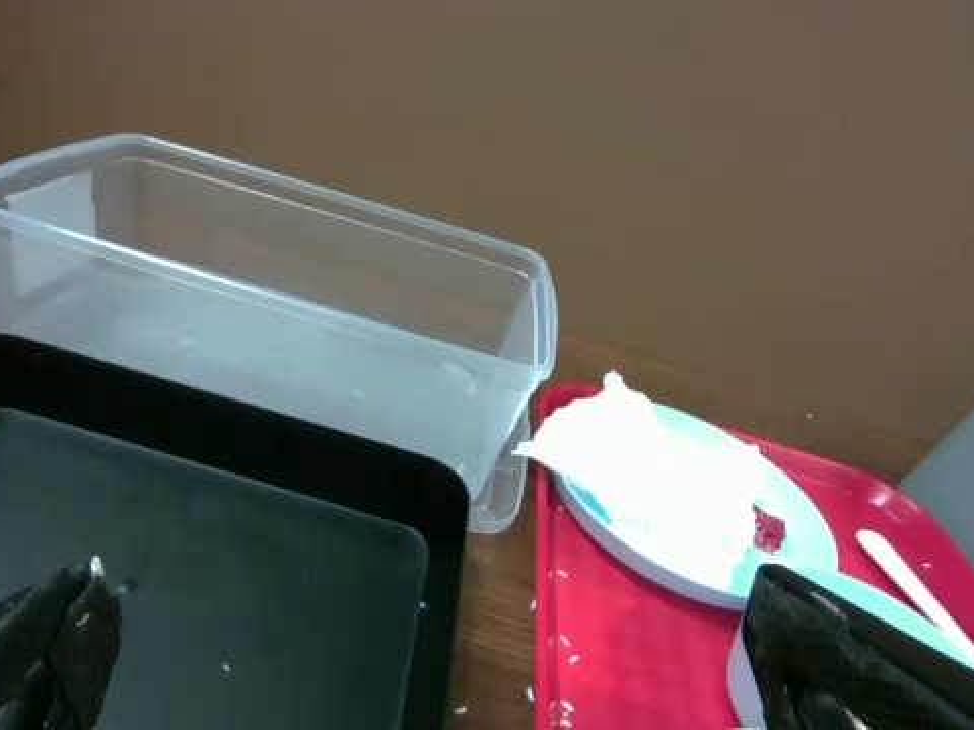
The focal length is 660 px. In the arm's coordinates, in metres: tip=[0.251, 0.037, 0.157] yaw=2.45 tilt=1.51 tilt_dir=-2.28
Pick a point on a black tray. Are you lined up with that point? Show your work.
Black tray: pixel (17, 459)
Where the gripper would land if it went straight down: below the image
Offset right in the image ≈ -0.163 m
Offset up in the image ≈ 0.187 m
Image right, in the arm's axes = (cos(yaw), sin(yaw)) = (cos(2.45), sin(2.45)) = (-0.770, 0.638)
Image up, in the arm's axes = (-sin(yaw), cos(yaw)) = (-0.638, -0.770)
Move = offset right * image right + offset up * image up = -0.163 * (-0.770, 0.638) + 0.187 * (-0.638, -0.770) = (0.006, -0.248) m
Goal = tip + move = (0.251, 0.037) + (0.006, -0.248) = (0.257, -0.211) m
Distance to move = sqrt(0.006^2 + (-0.248)^2) = 0.248 m
Lined up (within 0.02 m)? 0.248 >= 0.02, so no
